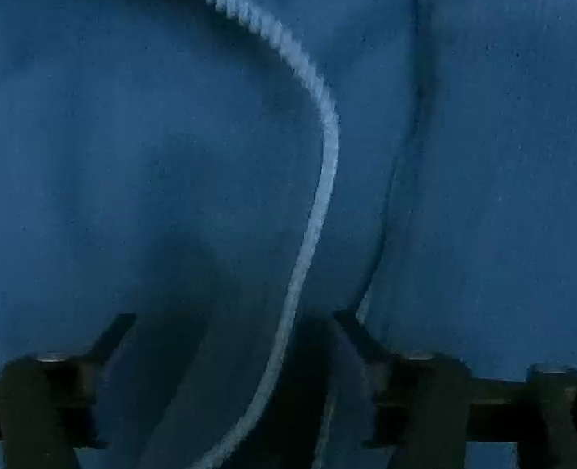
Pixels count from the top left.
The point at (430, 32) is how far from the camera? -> roughly 7 inches
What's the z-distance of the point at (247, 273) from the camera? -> roughly 6 inches
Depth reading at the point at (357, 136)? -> roughly 7 inches
